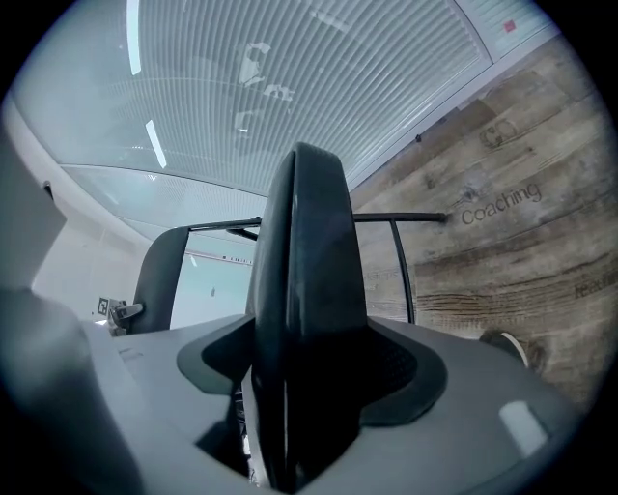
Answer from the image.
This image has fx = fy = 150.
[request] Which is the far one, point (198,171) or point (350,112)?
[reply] Point (198,171)
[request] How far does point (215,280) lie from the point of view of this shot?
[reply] 354.5 cm
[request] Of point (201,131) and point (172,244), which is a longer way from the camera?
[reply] Point (201,131)
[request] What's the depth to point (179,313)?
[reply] 285.5 cm
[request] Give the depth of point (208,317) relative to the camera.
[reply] 317.0 cm
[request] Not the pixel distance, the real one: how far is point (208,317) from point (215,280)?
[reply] 101.3 cm
